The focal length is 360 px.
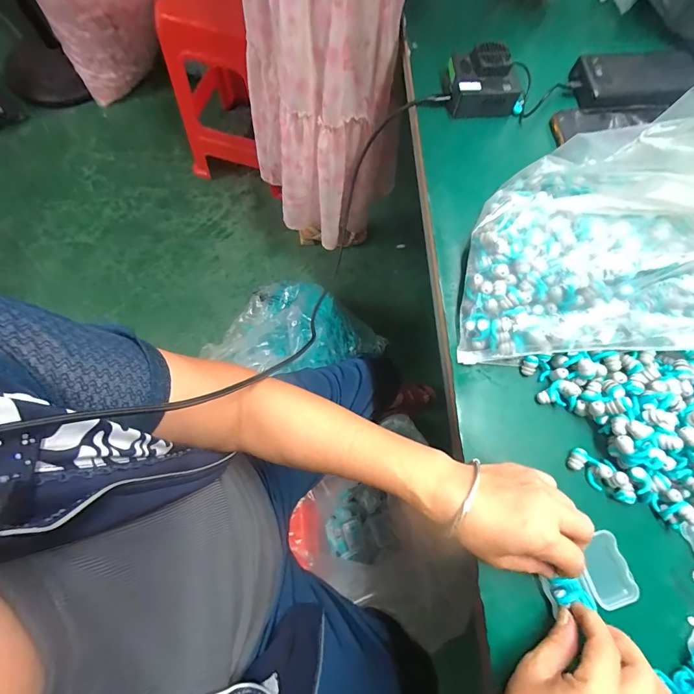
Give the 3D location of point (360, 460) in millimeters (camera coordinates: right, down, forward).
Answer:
(11, 92, 294)

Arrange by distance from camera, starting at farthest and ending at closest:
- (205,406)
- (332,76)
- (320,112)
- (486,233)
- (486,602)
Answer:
(320,112) → (332,76) → (486,233) → (486,602) → (205,406)

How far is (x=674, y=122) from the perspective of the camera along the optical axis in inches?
11.41

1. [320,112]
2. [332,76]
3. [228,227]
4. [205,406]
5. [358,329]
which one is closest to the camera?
[205,406]

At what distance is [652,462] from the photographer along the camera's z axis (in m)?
0.317

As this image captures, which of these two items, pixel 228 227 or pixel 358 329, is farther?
pixel 228 227

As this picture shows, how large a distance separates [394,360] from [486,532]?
32.18 inches

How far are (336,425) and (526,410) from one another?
0.635 feet

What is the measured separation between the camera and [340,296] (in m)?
1.119

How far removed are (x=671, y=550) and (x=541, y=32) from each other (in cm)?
63.8

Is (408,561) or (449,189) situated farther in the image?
(408,561)

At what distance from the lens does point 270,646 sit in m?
0.405

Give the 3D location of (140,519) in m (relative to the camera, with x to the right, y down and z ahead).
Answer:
(-0.128, 0.106, 0.225)

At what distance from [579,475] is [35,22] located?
2730mm

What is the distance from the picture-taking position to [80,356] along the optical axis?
21.3 cm

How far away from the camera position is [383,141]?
0.689m

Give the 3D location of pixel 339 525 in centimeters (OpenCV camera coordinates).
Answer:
(-1.5, 36.1, 73.7)

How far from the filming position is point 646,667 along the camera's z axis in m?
0.249

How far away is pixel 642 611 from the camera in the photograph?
1.082 ft

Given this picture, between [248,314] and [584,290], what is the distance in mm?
861

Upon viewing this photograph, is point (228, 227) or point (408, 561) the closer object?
point (408, 561)

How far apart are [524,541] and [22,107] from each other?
252.4 cm

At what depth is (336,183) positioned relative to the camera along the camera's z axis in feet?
2.457
